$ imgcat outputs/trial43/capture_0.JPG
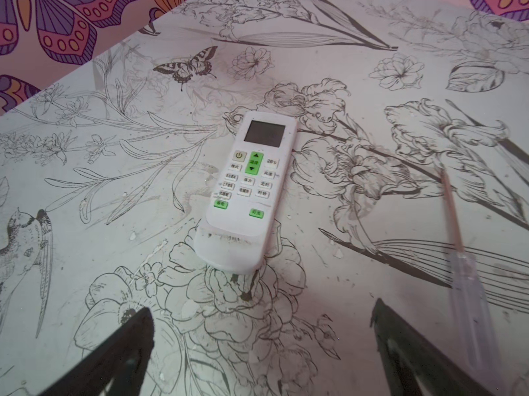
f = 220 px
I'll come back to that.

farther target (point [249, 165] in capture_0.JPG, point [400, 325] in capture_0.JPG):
point [249, 165] in capture_0.JPG
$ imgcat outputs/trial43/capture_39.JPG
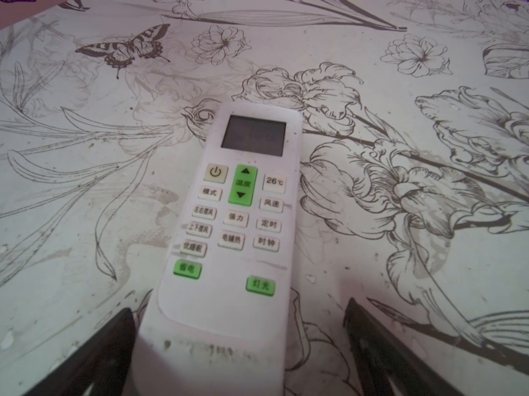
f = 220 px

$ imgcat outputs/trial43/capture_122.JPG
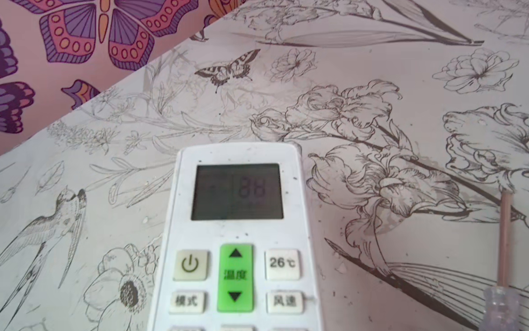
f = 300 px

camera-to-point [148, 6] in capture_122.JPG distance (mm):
503
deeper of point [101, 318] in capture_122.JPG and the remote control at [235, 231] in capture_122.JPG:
point [101, 318] in capture_122.JPG
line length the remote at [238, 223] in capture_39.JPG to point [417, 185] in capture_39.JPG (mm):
111
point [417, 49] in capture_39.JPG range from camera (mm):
215
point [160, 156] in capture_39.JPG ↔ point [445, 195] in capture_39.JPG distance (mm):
173
